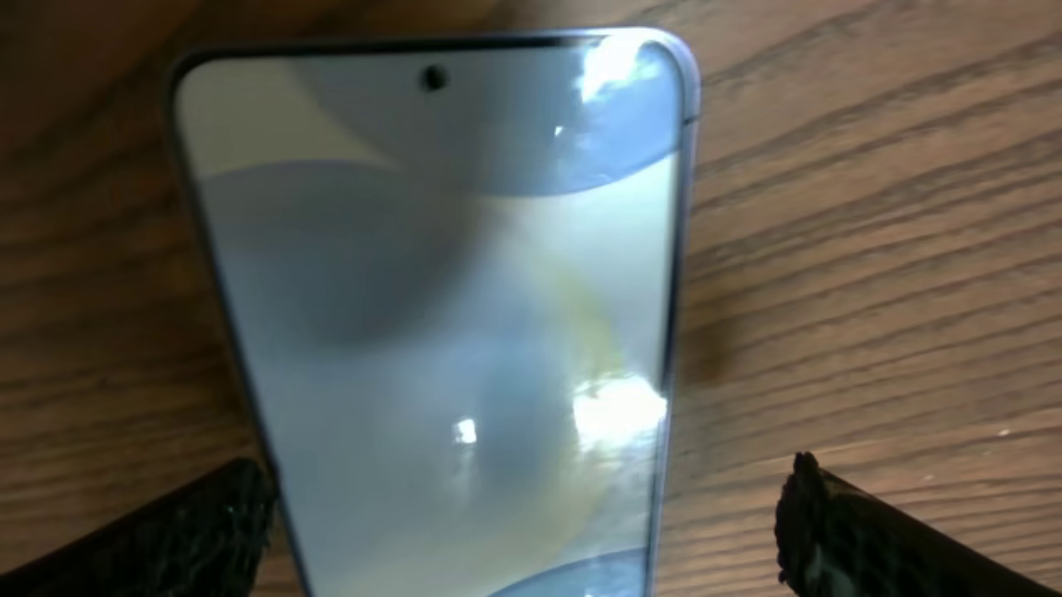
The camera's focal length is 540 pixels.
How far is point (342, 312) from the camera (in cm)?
8.7
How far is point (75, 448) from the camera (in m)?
0.10
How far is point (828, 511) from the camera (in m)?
0.08
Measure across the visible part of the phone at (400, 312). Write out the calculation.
True size: about 7.4 cm
Edges: (226, 312), (674, 312)
Size in the image = 674 - 226 = 448 px
